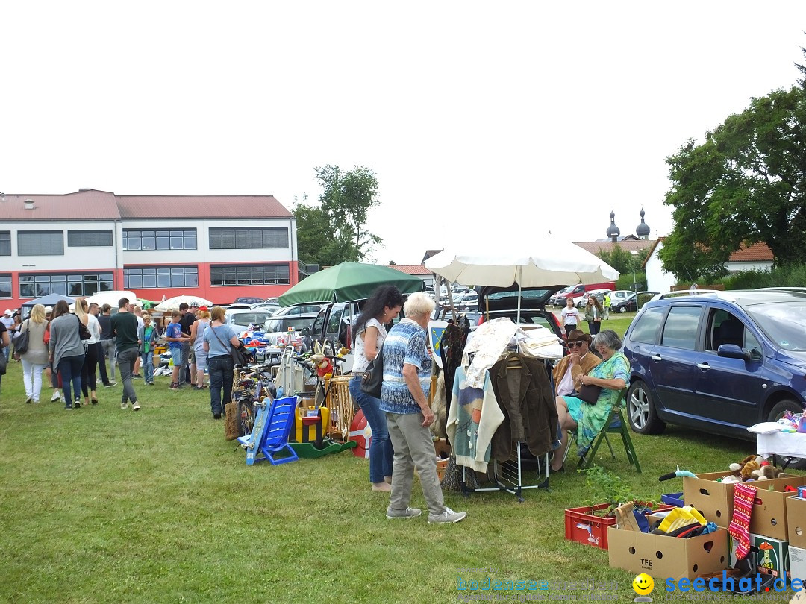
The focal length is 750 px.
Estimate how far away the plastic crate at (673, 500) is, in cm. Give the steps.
Edges: (661, 500), (683, 499)
Physical span: about 15.3 cm
Apparent span = sqrt((683 - 661)^2 + (500 - 499)^2) = 22 px
Distance from the camera = focal length * physical span / apparent span = 750 * 15.3 / 22 = 521.6 cm
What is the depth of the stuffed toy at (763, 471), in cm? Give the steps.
Edges: (749, 475), (781, 470)
Physical span: about 19.5 cm
Apparent span = sqrt((781 - 749)^2 + (475 - 470)^2) = 32 px
Distance from the camera = focal length * physical span / apparent span = 750 * 19.5 / 32 = 457.0 cm
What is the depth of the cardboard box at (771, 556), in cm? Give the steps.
Edges: (766, 536), (766, 574)
Physical span: about 20.9 cm
Apparent span = 574 - 536 = 38 px
Distance from the camera = focal length * physical span / apparent span = 750 * 20.9 / 38 = 412.5 cm
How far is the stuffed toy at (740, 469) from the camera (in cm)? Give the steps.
Edges: (722, 479), (765, 461)
Physical span: about 29.8 cm
Apparent span = sqrt((765 - 722)^2 + (479 - 461)^2) = 47 px
Distance from the camera = focal length * physical span / apparent span = 750 * 29.8 / 47 = 475.5 cm
